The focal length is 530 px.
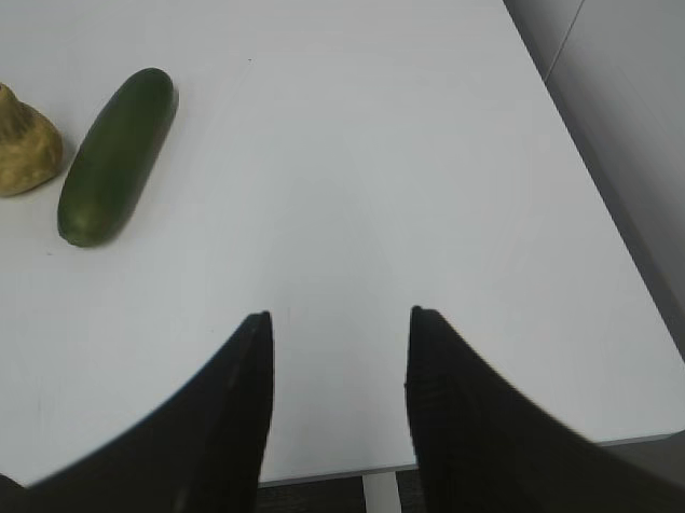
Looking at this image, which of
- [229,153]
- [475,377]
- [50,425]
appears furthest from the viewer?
[229,153]

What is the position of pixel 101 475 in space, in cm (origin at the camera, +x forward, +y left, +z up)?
(6.4, 2.8, -2.6)

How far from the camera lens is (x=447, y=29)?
1.793 ft

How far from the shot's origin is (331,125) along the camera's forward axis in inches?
18.35

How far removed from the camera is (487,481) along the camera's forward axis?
0.068 meters

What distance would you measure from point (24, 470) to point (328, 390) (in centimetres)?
17.9

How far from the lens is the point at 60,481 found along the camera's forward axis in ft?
0.208

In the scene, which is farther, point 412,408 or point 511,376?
point 511,376

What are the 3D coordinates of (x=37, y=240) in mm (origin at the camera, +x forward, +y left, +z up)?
(391, 223, 12)

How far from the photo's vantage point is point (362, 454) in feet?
1.056

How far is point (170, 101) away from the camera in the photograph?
454 mm

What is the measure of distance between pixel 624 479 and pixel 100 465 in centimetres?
6.2

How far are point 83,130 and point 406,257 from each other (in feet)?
0.964

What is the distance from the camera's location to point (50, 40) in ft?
1.682

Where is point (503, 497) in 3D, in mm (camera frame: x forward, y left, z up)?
(61, -18, -27)

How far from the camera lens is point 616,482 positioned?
62 mm

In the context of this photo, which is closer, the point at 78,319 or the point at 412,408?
the point at 412,408

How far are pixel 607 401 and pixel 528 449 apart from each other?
12.41 inches

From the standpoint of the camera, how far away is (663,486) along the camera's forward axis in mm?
61

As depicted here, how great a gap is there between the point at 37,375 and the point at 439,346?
0.324 metres

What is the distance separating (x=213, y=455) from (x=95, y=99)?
0.481m

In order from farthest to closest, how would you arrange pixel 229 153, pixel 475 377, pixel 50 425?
pixel 229 153 > pixel 50 425 > pixel 475 377
